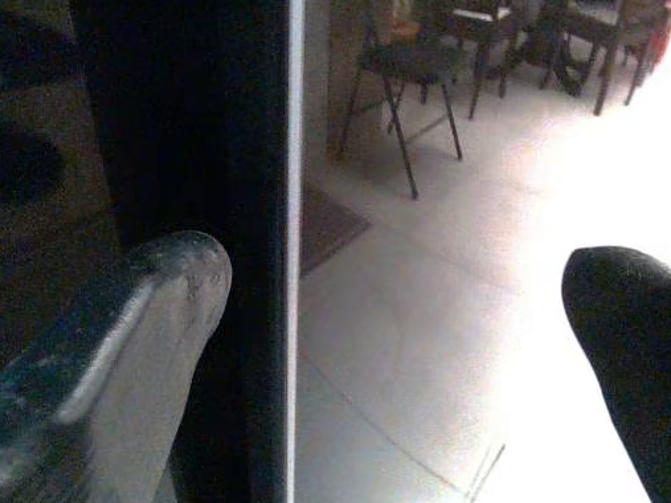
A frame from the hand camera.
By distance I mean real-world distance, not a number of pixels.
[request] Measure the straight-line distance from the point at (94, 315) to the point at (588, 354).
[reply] 0.083 m.
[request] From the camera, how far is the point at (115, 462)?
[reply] 0.064 m.
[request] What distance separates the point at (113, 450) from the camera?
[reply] 0.063 m.
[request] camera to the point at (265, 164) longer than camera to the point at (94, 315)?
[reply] Yes.
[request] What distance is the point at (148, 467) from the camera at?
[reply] 0.074 m.
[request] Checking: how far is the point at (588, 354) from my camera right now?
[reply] 0.097 m.
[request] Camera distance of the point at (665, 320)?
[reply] 0.075 m.
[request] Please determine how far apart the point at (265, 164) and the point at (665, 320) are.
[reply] 0.078 m.
